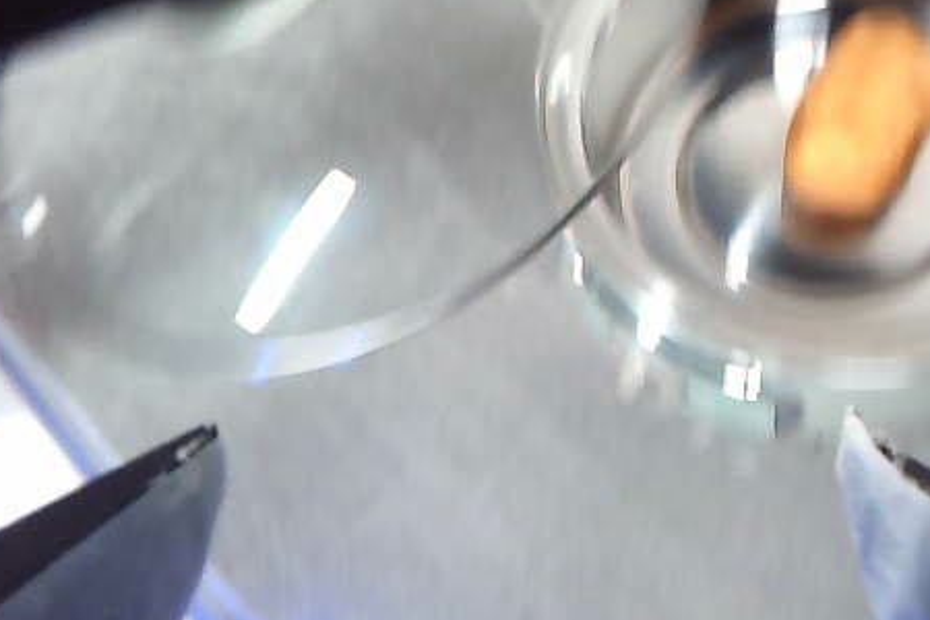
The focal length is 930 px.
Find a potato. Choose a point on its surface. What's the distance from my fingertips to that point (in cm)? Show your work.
Where the fingertips would meet: pixel (548, 449), depth ≈ 13.4 cm
Potato: pixel (866, 122), depth ≈ 38.4 cm
Ahead = object depth − fingertip depth = 38.4 − 13.4 = 25.0 cm
Right of the fingertips ≈ 13.0 cm
Down from the fingertips ≈ -8.6 cm
Distance = √(ahead² + right² + down²) = √(25.0² + 13.0² + (-8.6)²) = 29.5 cm
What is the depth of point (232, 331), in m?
0.521
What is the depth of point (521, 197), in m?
0.514
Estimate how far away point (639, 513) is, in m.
0.449
